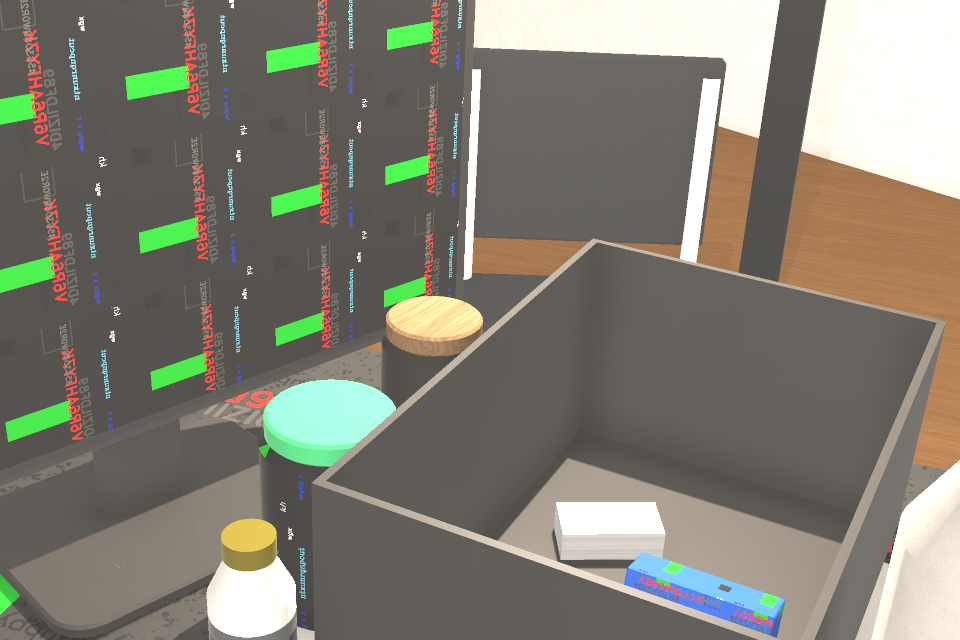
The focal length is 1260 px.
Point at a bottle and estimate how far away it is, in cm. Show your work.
Pixel: (251, 587)
Edge pixels: (212, 579), (292, 579)
Span in the image = 292 - 212 = 80 px
Real span ≈ 4.3 cm
Distance = focal length * real span / span in the image = 1260 * 4.3 / 80 = 67.7 cm
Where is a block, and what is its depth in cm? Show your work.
Pixel: (608, 530)
Edge pixels: (555, 531), (663, 531)
Span in the image = 663 - 555 = 108 px
Real span ≈ 7.5 cm
Distance = focal length * real span / span in the image = 1260 * 7.5 / 108 = 87.5 cm
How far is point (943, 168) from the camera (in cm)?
390.3
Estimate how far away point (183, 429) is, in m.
0.99
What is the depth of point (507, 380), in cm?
85.6
